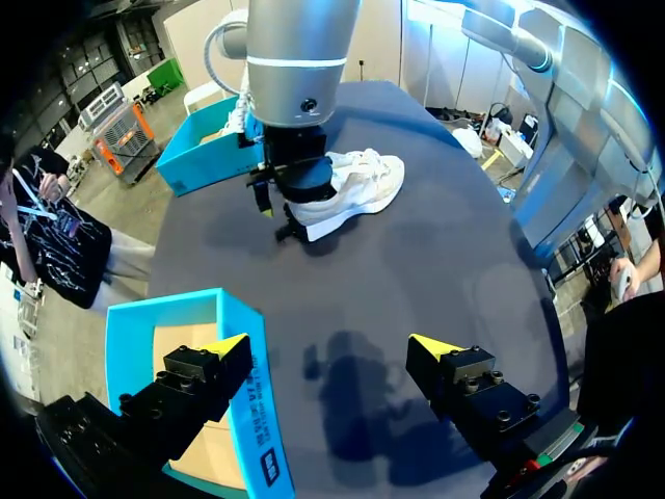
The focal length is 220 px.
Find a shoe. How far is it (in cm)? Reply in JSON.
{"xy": [358, 182], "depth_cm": 37.7}
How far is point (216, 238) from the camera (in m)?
0.467
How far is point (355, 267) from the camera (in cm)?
40.3
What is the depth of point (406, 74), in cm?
159.0
